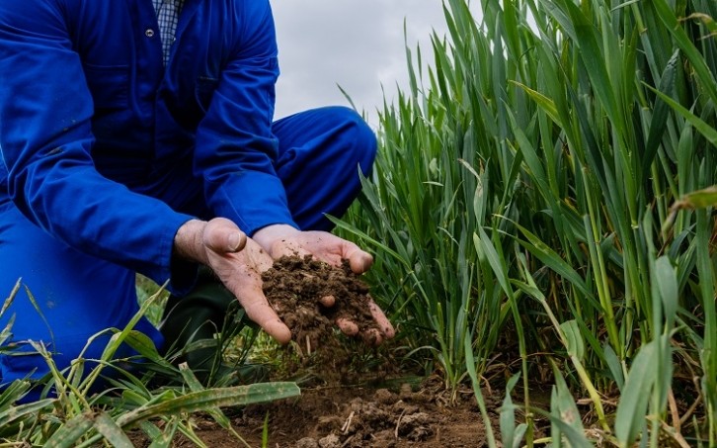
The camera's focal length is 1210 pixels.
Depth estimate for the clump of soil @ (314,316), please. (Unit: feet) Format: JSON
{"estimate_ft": 4.1}
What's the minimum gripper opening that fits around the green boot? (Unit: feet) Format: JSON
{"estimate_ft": 0.4}
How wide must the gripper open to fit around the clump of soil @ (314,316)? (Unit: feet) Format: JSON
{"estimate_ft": 0.4}
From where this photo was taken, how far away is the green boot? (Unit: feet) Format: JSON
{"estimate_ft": 5.3}
